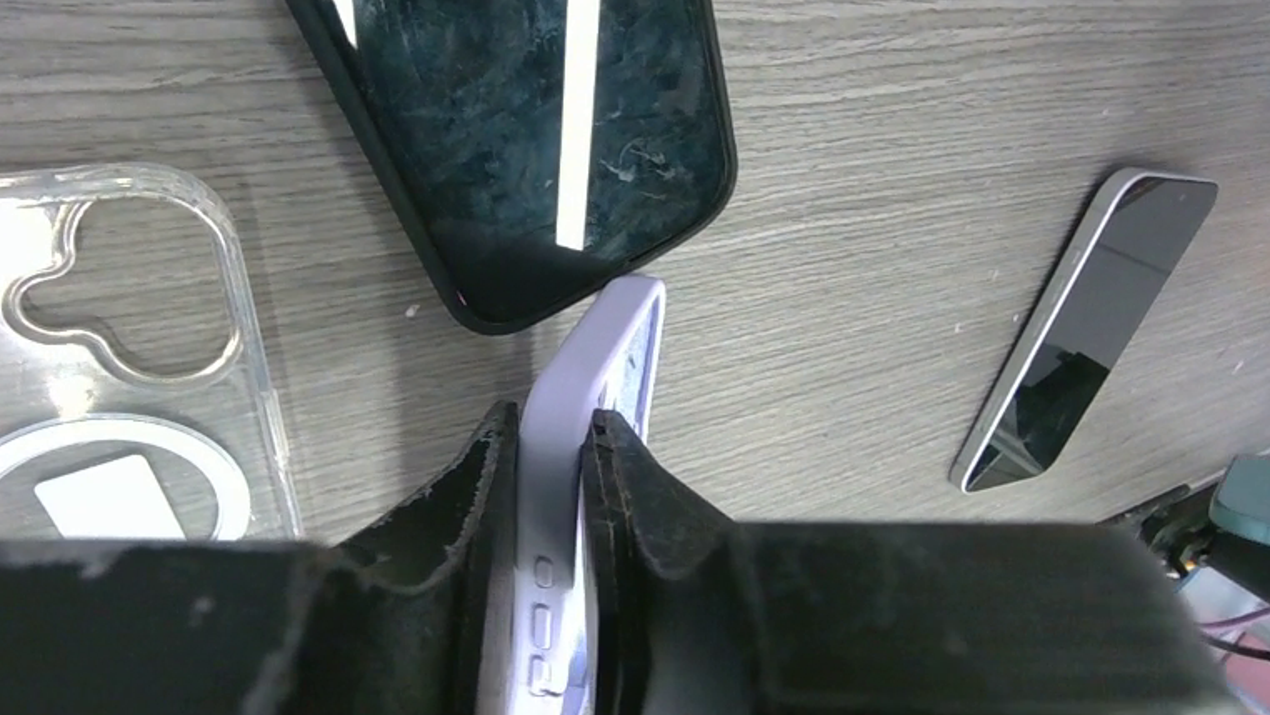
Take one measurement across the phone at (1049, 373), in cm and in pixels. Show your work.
Physical size ≈ 14.5 cm
Edges: (981, 489), (1170, 173)
Size in the image = √((1170 - 981)² + (489 - 173)²) = 368 px
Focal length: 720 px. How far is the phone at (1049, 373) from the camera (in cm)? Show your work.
Depth = focal length × physical size / size in the image = 720 × 14.5 / 368 = 28.4 cm
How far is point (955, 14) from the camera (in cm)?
19.2
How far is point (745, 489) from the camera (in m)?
0.251
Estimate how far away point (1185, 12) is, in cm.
23.5
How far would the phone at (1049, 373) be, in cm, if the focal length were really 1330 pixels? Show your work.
Depth = focal length × physical size / size in the image = 1330 × 14.5 / 368 = 52.4 cm
